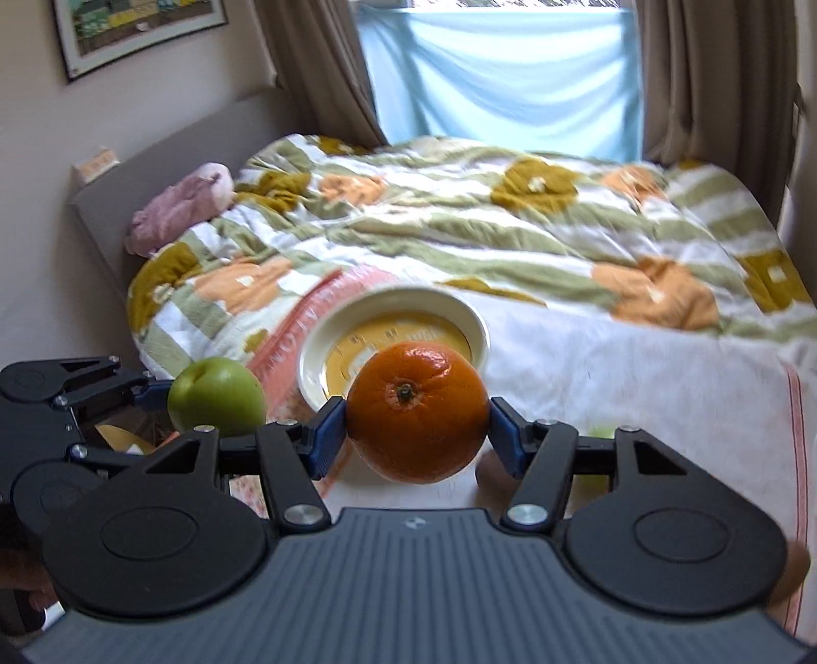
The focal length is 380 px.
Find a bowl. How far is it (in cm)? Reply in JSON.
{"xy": [392, 314], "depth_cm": 46.2}
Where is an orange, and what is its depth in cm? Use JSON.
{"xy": [415, 402], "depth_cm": 11.8}
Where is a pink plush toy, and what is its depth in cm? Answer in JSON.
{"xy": [188, 204], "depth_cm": 100.8}
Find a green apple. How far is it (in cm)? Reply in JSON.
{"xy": [219, 393], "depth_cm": 16.0}
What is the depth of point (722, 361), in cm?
32.2
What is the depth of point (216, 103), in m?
1.263
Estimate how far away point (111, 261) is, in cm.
93.2
